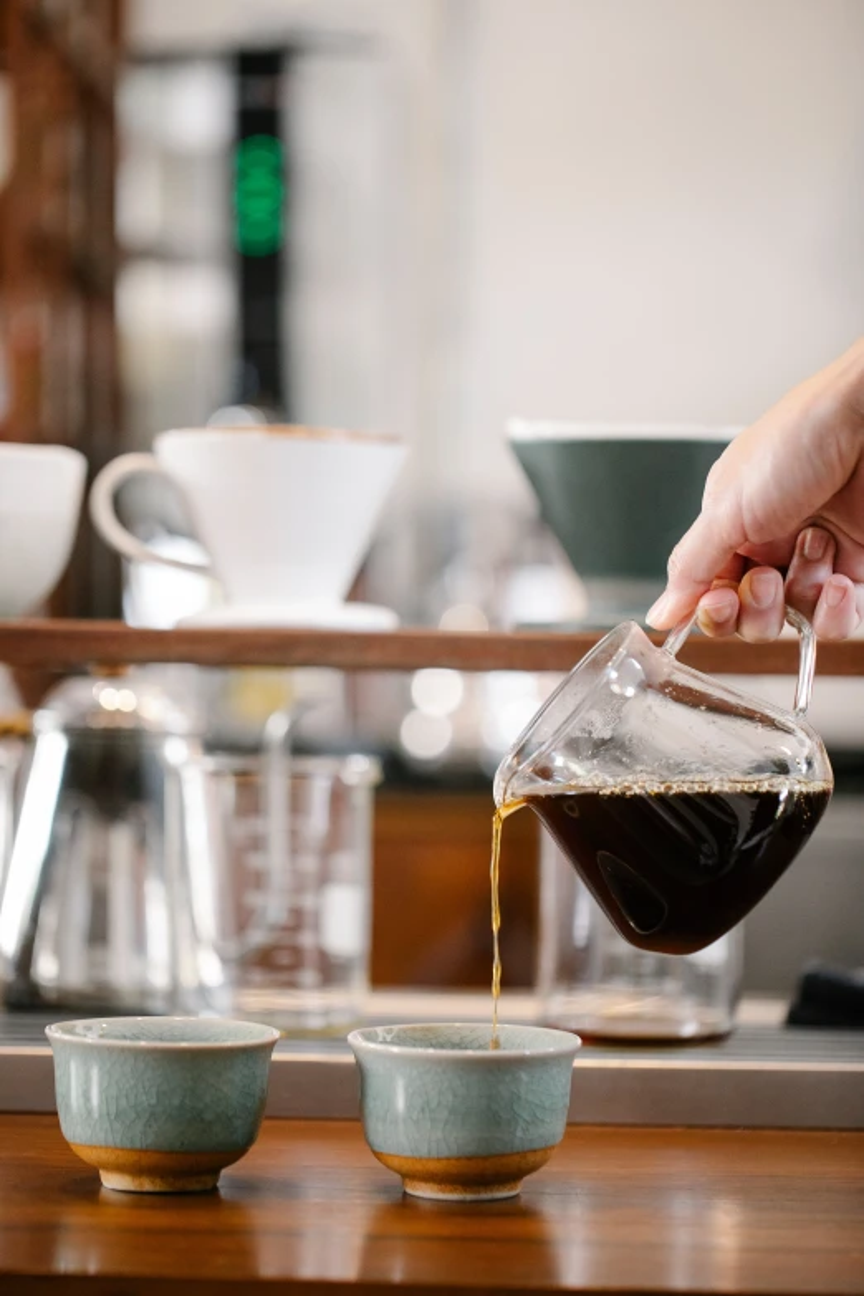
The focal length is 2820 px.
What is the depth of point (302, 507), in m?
1.181
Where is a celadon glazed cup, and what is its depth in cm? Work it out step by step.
Position in the image: (464, 1104)
Edge pixels: (361, 1103), (568, 1106)
Size in pixels = √((568 - 361)² + (1106 - 1103)²) = 207 px
Physical size ≈ 7.2 cm
Depth = focal length × physical size / size in pixels = 2820 × 7.2 / 207 = 98.1 cm
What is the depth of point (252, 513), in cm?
117.9
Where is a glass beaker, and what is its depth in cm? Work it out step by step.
Position in the image: (290, 886)
Edge pixels: (287, 757), (297, 1032)
Size in pixels = √((297 - 287)² + (1032 - 757)²) = 275 px
Physical size ≈ 11.8 cm
Depth = focal length × physical size / size in pixels = 2820 × 11.8 / 275 = 121.0 cm
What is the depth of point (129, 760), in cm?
122.6
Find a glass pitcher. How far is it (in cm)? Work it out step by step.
Position in the image: (671, 785)
Edge pixels: (548, 699), (783, 868)
Size in pixels = √((783 - 548)² + (868 - 699)²) = 289 px
Physical size ≈ 10.4 cm
Depth = focal length × physical size / size in pixels = 2820 × 10.4 / 289 = 101.5 cm
